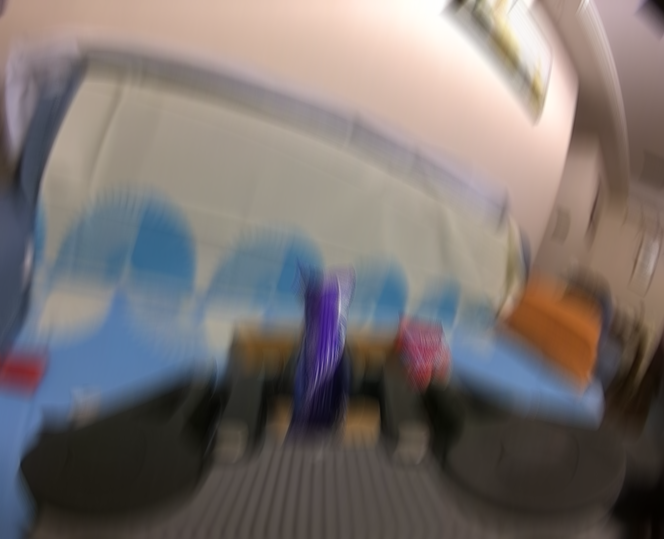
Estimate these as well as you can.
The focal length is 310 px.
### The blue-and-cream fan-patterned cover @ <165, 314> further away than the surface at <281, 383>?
yes

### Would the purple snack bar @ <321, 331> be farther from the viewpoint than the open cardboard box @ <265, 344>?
no

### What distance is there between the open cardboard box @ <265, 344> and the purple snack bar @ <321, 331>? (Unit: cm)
It's about 23.9 centimetres.

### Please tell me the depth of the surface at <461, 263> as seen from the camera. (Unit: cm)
Approximately 100.1 centimetres.

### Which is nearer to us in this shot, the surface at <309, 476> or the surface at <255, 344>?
That would be the surface at <309, 476>.

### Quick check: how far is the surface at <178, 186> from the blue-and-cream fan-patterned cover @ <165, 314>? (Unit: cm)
Close to 23.2 centimetres.

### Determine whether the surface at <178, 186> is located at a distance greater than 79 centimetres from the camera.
no

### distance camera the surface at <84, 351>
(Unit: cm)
33.9 centimetres or so.

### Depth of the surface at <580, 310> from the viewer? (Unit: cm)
The camera is 107.2 centimetres from the surface at <580, 310>.

